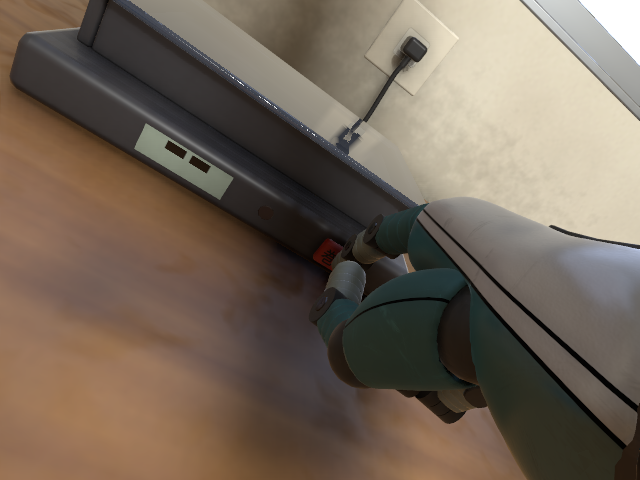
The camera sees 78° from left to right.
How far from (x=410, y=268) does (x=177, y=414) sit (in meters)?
0.251

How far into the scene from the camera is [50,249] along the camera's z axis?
0.460 feet

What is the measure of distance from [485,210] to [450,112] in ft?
1.522

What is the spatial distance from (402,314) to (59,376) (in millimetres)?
98

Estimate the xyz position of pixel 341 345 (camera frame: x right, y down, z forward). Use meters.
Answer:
(0.007, 0.032, 0.120)

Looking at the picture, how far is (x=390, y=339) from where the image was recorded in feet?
0.312

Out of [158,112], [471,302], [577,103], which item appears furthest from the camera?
[577,103]

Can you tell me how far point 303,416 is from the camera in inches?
6.07

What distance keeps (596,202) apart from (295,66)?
1.581 ft

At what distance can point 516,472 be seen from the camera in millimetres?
214

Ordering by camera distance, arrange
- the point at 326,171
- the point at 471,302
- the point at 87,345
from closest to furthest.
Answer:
the point at 471,302
the point at 87,345
the point at 326,171

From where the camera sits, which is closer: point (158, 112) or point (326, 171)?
point (158, 112)

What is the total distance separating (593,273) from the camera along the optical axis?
2.46 inches

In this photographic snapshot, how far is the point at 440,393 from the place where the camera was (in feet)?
0.440

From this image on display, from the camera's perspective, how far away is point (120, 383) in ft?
0.397

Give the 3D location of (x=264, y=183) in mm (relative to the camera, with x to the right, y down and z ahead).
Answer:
(-31, -31, 217)

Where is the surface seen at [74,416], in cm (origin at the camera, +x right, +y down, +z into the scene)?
(-6.7, 4.8, 10.7)

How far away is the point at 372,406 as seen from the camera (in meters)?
0.183

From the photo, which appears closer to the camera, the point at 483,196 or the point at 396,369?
the point at 396,369

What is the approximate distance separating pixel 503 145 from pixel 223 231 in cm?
47.1

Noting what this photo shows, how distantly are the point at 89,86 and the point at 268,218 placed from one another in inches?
4.25

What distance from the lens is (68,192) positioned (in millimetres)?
165

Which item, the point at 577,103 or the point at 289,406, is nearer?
the point at 289,406
